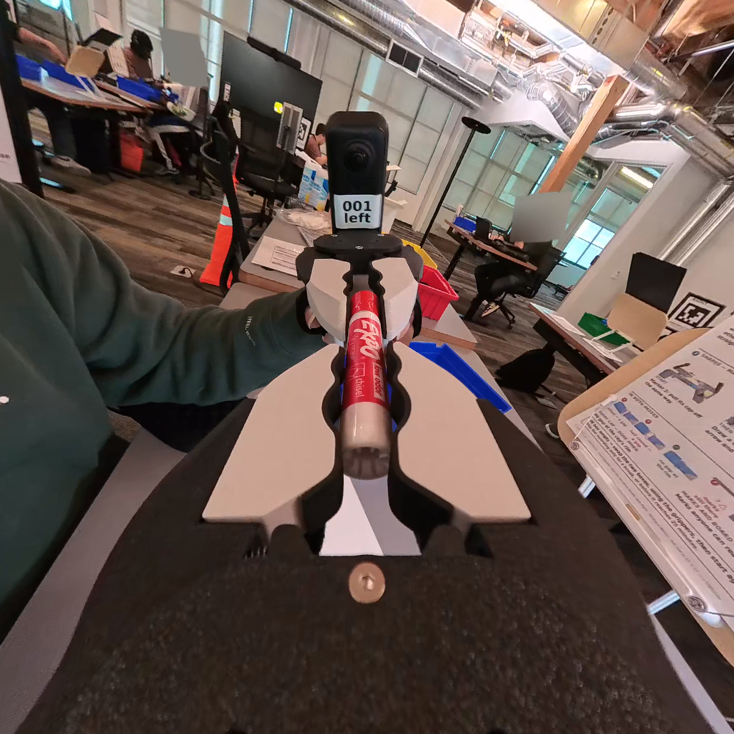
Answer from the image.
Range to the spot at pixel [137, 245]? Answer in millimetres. 2328mm
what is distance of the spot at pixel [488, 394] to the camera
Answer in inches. 24.5in
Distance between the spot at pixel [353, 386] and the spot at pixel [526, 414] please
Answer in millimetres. 2643mm
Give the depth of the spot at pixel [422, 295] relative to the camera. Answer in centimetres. 97.9cm
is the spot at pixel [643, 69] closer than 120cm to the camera No
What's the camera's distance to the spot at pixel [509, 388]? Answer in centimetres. 271.6cm
